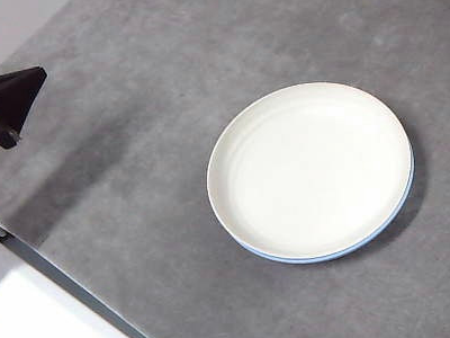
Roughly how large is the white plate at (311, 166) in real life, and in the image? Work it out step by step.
True size ≈ 20.0 cm
Opposite edges: (218, 219), (402, 126)
Size in pixels = sqrt((402 - 218)^2 + (219 - 126)^2) = 206 px
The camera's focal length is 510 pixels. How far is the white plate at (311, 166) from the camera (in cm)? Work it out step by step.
Depth = focal length * true size / size in pixels = 510 * 20.0 / 206 = 49.5 cm
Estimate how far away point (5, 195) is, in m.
0.62
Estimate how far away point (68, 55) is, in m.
0.72
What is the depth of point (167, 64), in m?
0.66
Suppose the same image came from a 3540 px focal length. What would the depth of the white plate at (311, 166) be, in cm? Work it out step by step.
Depth = focal length * true size / size in pixels = 3540 * 20.0 / 206 = 343.7 cm
